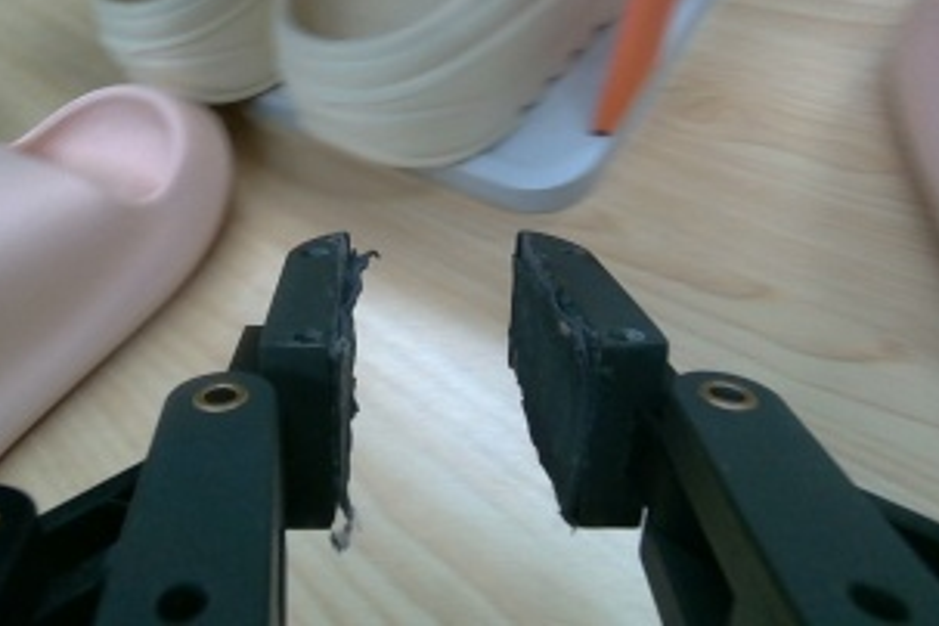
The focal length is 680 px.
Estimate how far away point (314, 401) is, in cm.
7.6
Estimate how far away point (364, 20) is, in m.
0.24
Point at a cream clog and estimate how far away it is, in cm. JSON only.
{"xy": [429, 38], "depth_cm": 19.7}
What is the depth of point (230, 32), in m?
0.25
